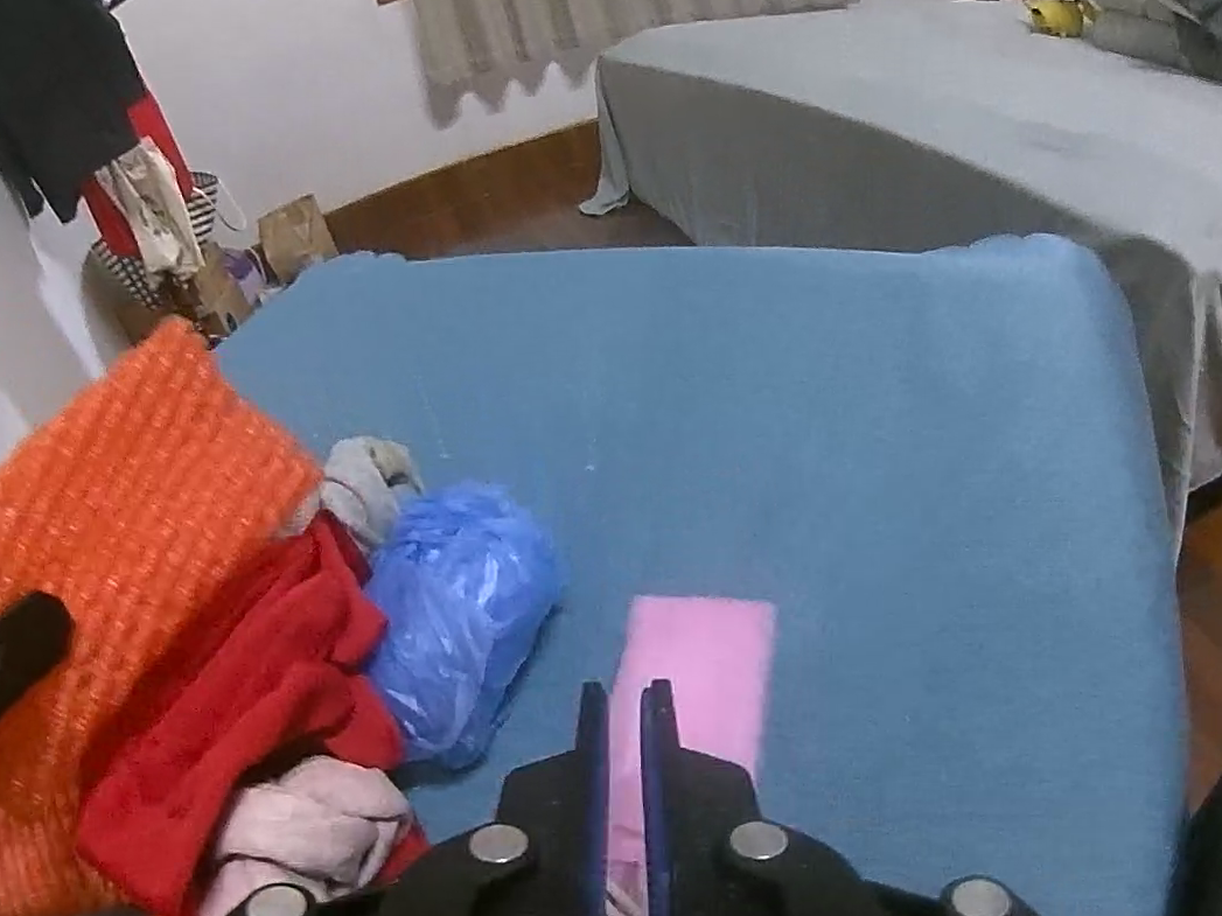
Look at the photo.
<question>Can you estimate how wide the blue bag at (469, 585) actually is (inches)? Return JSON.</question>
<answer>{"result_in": 2}</answer>
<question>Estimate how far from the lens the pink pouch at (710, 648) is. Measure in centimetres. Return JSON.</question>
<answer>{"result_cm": 19}</answer>
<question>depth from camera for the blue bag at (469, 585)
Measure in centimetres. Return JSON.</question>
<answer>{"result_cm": 18}</answer>
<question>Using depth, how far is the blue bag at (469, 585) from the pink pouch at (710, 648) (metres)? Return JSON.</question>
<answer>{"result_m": 0.07}</answer>
